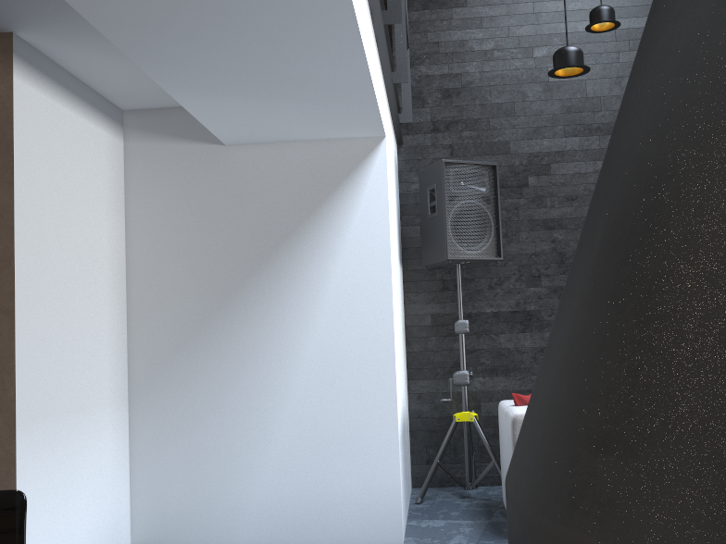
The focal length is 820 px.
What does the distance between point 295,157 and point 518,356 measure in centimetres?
242

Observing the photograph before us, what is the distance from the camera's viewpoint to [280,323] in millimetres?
4585

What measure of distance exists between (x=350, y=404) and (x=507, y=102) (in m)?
2.86

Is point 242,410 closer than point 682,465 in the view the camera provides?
No

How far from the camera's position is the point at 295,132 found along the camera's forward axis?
4457mm

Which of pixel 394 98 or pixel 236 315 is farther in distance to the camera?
pixel 394 98

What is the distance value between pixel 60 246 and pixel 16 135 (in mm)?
595

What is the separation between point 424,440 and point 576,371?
5326 mm

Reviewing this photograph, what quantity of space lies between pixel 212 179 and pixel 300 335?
1025mm

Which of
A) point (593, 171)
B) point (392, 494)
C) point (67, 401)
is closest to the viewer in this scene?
point (67, 401)

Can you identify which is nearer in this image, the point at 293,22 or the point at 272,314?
the point at 293,22

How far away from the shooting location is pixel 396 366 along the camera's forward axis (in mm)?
4617

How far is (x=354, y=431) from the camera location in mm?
4501

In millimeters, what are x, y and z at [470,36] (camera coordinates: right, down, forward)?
(820, -1792, 6252)

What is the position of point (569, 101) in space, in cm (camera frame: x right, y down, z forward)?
(154, -128, 615)

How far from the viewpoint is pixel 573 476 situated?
2.59 ft

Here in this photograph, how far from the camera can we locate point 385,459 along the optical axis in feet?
14.7

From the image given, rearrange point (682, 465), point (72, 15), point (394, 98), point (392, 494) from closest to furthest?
point (682, 465)
point (72, 15)
point (392, 494)
point (394, 98)

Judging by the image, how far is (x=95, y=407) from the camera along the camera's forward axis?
165 inches

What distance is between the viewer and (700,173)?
767mm

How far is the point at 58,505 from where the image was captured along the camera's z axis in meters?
3.73

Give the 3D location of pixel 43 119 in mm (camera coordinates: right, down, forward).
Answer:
(-1463, -697, 3755)

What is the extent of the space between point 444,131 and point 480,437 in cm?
229
